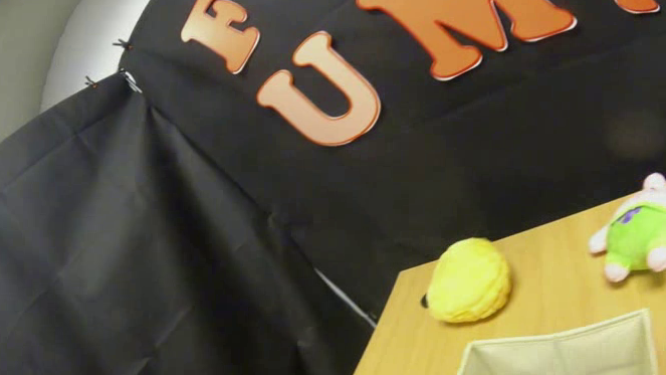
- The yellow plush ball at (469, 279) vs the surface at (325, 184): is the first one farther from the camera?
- No
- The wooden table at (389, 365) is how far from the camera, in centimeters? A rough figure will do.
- It's about 57 cm away.
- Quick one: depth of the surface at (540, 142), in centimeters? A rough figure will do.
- It's roughly 60 cm from the lens.
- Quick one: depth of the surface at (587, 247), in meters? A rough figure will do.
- I'd say 0.46 m.
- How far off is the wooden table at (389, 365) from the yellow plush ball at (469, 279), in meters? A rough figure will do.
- Around 0.28 m.
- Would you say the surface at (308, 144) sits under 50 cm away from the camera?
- No
